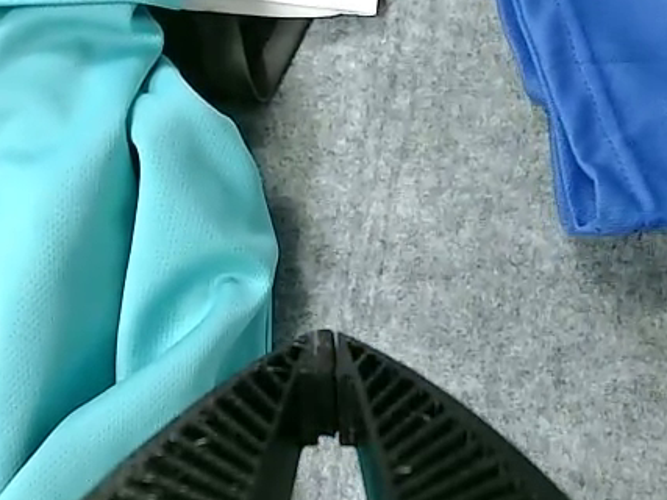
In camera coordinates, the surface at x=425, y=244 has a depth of 24 centimetres.
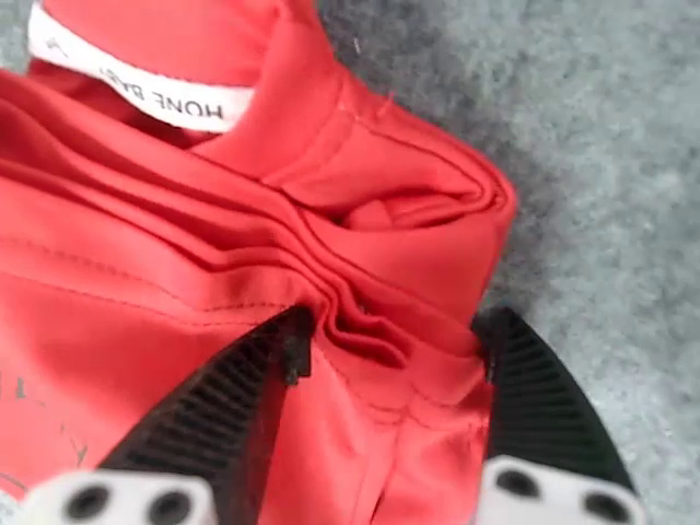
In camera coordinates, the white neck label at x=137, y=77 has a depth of 10 centimetres.
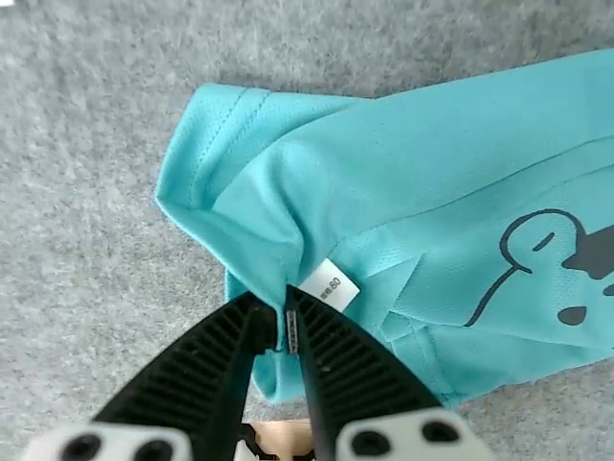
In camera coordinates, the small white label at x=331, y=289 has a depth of 16 centimetres.
